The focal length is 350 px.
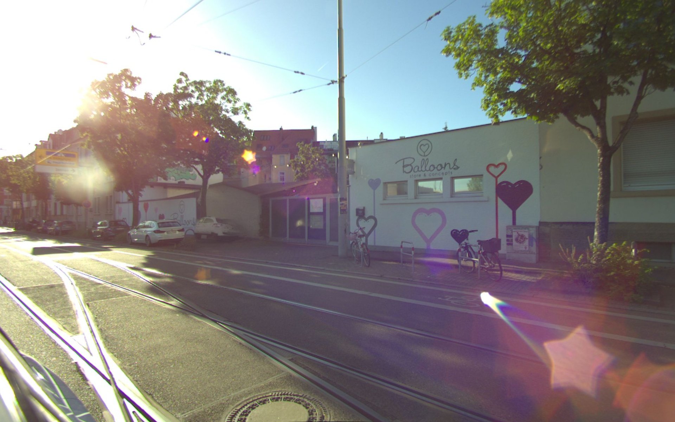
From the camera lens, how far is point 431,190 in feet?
41.2

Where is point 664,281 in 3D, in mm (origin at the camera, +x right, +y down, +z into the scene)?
(6192, 1294, 6531)

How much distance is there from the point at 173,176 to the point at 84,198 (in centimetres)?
828

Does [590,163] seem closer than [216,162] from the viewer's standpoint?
Yes

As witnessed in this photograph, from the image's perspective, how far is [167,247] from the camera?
20.0m

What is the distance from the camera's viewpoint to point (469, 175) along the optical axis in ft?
37.8

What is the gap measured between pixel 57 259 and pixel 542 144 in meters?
17.2

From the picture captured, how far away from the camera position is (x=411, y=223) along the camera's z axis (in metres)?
12.9

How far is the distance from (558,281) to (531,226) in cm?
301

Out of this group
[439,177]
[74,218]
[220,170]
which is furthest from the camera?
[74,218]

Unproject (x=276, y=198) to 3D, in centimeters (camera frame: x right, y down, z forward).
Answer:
(-294, -55, 1835)

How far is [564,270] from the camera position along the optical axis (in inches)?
352

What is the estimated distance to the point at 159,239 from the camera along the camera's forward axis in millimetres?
19102

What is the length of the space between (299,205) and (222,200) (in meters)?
6.52

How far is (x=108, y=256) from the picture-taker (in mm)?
14307

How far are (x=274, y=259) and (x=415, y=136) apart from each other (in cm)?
681

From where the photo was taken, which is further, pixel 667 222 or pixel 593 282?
pixel 667 222

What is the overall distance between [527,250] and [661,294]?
381 centimetres

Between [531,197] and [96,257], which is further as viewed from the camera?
[96,257]

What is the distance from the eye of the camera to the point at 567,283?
7.47 meters

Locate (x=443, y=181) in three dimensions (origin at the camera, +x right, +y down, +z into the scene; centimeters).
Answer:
(385, -95, 1210)

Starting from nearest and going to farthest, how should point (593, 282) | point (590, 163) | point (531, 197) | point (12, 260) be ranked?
point (593, 282) < point (590, 163) < point (531, 197) < point (12, 260)

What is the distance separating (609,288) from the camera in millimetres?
6590
